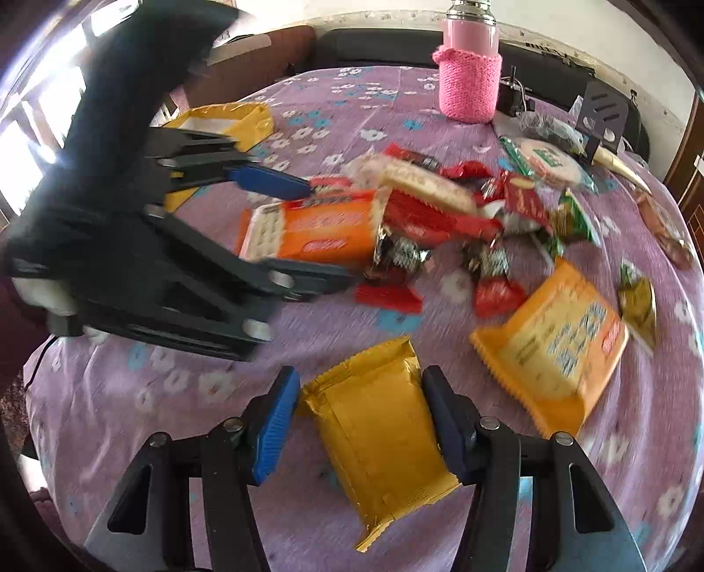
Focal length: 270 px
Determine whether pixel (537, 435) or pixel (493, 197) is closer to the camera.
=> pixel (537, 435)
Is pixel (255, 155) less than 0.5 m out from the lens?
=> yep
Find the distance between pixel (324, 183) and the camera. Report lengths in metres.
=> 0.187
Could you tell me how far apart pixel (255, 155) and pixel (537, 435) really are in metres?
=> 0.343
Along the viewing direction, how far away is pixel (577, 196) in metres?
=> 0.184
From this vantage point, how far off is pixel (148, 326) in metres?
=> 0.070
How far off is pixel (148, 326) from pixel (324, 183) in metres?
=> 0.158
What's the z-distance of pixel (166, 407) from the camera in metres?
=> 0.124
